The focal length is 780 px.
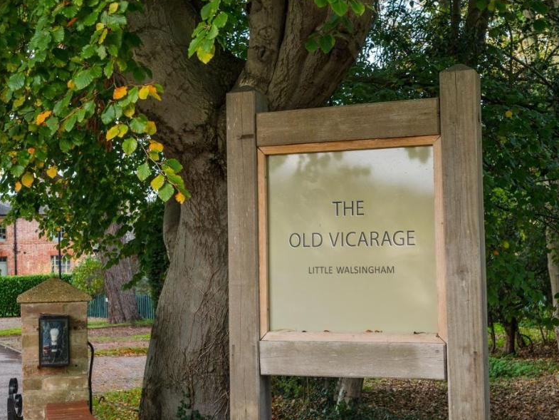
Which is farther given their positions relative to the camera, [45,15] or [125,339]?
[125,339]

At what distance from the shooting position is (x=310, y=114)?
4.70 meters

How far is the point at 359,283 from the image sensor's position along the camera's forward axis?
4.57 meters

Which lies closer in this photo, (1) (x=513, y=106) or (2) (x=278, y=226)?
(2) (x=278, y=226)

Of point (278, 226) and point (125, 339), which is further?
point (125, 339)

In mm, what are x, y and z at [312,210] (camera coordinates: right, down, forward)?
(196, 5, 4705)

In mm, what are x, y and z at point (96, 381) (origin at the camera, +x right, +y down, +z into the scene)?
(-3814, 3561, 16101)

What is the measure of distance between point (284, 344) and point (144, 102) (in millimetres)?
2761

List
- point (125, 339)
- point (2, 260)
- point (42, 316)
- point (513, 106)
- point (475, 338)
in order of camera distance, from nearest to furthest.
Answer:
point (475, 338) < point (42, 316) < point (513, 106) < point (125, 339) < point (2, 260)

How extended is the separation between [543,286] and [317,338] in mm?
14079

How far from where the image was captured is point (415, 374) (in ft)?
14.3

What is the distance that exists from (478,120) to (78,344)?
11.6ft

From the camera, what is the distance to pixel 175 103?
21.6 feet

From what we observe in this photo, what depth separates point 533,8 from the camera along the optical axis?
8.40 m

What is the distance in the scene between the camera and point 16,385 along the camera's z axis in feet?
21.6

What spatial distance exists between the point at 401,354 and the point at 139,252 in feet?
22.5

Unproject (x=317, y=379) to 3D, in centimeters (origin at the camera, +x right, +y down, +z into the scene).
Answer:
(47, 206, 947)

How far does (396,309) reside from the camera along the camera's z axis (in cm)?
449

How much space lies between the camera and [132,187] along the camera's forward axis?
1062 centimetres

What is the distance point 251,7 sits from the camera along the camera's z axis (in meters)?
6.78

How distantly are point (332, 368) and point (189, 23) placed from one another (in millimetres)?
3804

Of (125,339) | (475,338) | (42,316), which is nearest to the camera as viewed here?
(475,338)

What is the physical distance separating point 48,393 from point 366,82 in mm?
4972
